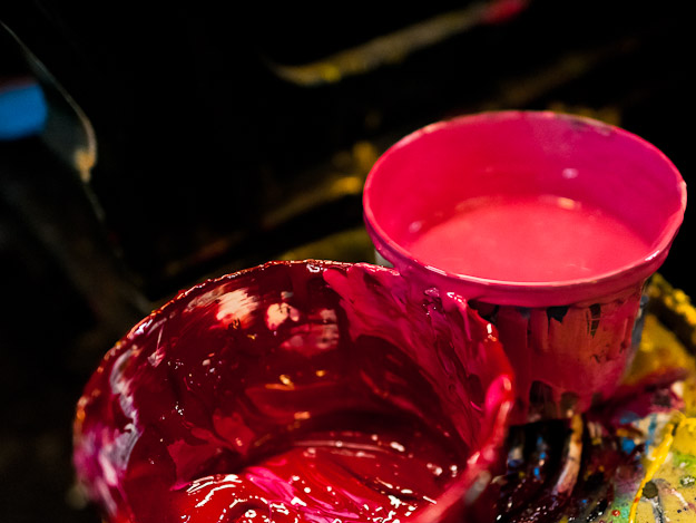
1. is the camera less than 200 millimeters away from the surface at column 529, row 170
no
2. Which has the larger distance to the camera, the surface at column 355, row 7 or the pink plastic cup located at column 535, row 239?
the surface at column 355, row 7
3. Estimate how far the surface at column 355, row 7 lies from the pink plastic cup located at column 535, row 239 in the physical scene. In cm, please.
14.7 centimeters
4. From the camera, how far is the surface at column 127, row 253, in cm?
32.1 centimeters
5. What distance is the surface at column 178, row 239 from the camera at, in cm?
33.4 centimeters
